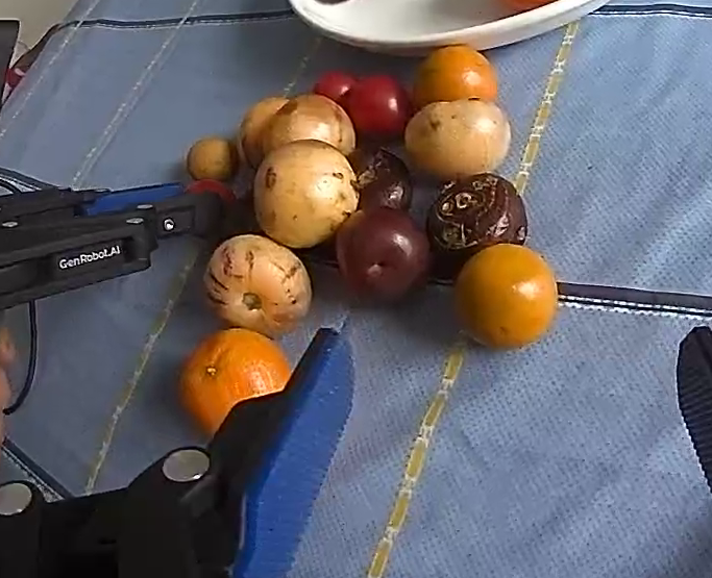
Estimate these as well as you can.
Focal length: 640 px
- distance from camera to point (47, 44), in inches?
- ~22.2in
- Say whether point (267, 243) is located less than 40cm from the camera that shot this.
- yes
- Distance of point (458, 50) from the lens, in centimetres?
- ~27.3cm
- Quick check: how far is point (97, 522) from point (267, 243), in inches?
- ~7.4in
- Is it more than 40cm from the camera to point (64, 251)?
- no
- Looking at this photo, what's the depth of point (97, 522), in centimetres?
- ~8.4cm
